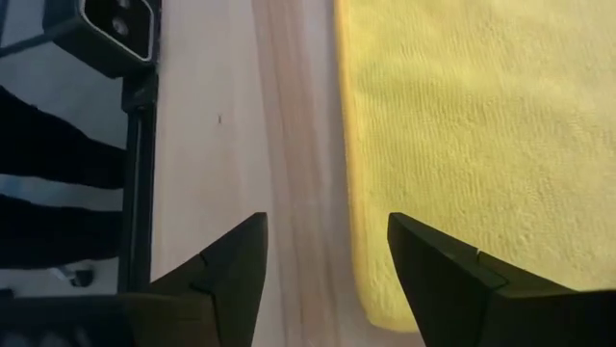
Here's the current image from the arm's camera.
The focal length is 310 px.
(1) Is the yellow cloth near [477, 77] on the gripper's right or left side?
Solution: Right
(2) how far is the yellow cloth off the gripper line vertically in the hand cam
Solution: 4.7 centimetres up
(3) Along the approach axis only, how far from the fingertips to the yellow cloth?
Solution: Approximately 5.9 centimetres
